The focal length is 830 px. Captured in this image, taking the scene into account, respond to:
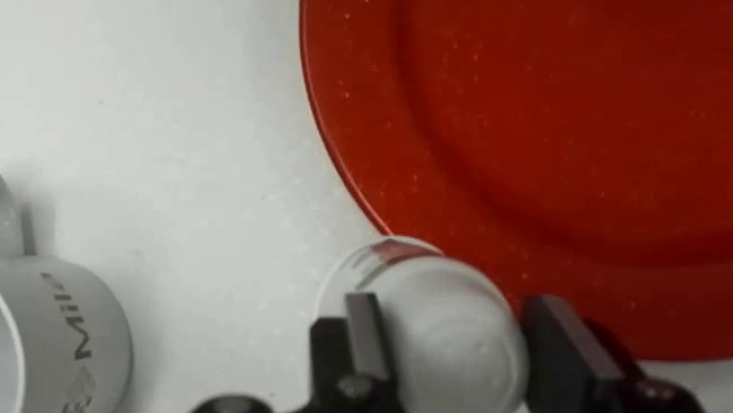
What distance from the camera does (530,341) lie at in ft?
0.56

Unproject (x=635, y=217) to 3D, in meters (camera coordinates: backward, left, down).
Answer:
(-0.321, -0.100, 0.004)

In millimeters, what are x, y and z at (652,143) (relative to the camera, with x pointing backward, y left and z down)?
(-325, -107, -23)

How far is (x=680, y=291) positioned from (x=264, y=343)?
0.16 meters

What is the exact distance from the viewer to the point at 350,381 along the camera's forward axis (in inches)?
5.07

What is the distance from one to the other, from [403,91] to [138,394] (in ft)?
0.54

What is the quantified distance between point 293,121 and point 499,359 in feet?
0.67

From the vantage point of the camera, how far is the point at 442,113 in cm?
33.3

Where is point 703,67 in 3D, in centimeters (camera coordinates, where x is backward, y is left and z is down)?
(-32.8, -12.6, -5.2)

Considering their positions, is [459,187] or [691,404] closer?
[691,404]

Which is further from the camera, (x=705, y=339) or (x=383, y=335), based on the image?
(x=705, y=339)

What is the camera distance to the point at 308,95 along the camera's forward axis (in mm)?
324

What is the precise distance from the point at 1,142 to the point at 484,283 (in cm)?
26.4

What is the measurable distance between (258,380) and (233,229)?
0.06m

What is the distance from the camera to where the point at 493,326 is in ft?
0.54

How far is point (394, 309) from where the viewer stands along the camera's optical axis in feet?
0.55

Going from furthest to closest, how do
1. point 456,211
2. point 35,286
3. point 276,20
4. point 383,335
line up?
point 276,20 > point 456,211 > point 35,286 > point 383,335

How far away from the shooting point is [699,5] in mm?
331

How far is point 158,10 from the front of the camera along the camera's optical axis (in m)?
0.36

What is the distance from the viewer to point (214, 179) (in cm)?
34.7

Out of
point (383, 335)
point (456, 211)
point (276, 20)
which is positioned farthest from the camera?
point (276, 20)

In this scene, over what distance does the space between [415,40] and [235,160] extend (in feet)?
0.29

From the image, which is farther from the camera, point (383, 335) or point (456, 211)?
point (456, 211)
